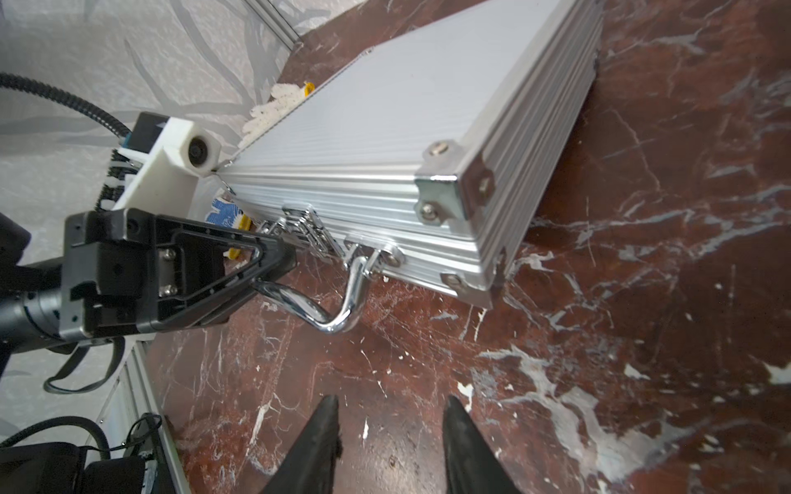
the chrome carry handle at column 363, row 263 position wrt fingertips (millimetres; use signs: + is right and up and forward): -11, +24, +50
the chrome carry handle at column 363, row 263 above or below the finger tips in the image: above
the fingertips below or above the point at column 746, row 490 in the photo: above
